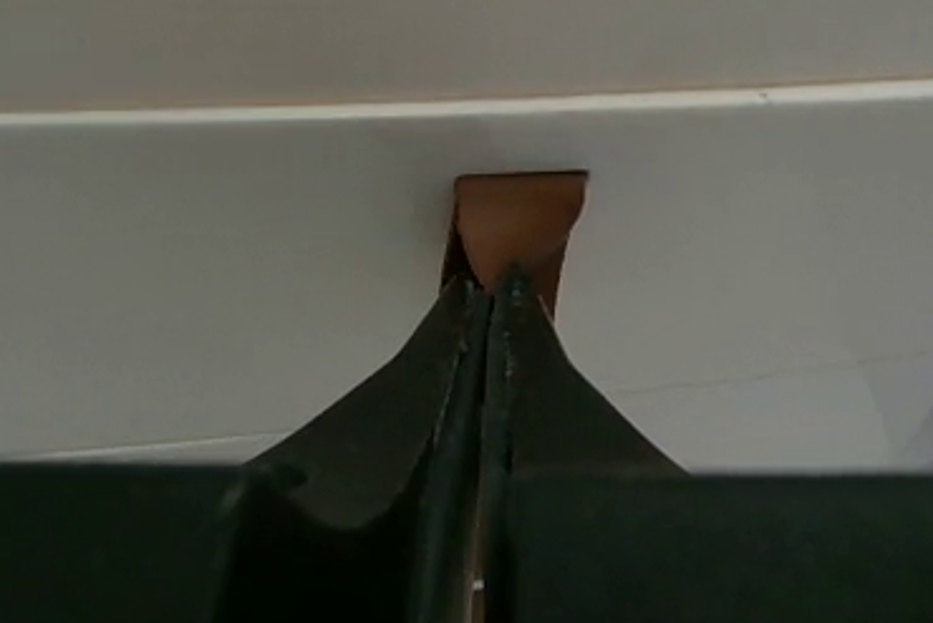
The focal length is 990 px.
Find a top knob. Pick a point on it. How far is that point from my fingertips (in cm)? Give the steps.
Where the fingertips would meet: at (493, 299), depth ≈ 14.9 cm
Top knob: at (523, 213), depth ≈ 14.0 cm
Forward = object depth − fingertip depth = 14.0 − 14.9 = -0.9 cm
Right of the fingertips ≈ 0.5 cm
Down from the fingertips ≈ -1.3 cm
Distance = √(forward² + right² + down²) = √((-0.9)² + 0.5² + (-1.3)²) = 1.7 cm
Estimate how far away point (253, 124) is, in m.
0.123
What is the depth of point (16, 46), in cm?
10.9
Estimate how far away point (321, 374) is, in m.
0.165
